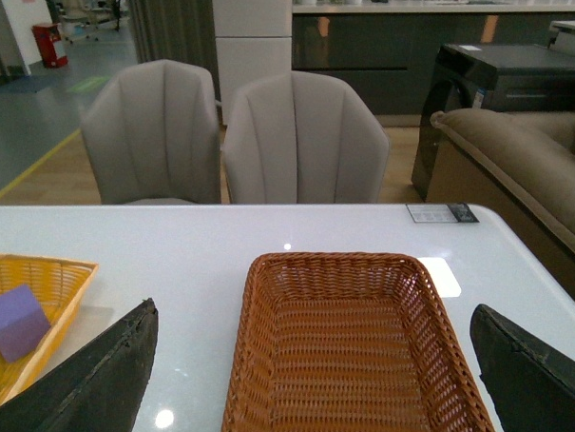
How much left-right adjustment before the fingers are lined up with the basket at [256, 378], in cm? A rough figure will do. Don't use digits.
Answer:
four centimetres left
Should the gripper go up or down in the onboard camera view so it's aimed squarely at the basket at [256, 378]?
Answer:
down
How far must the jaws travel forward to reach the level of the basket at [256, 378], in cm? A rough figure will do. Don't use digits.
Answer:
twenty centimetres
